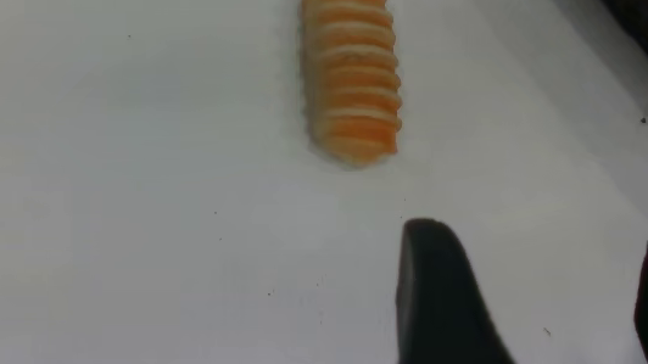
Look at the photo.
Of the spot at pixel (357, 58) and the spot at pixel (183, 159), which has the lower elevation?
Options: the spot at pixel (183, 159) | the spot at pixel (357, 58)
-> the spot at pixel (183, 159)
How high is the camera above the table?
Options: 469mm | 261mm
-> 469mm
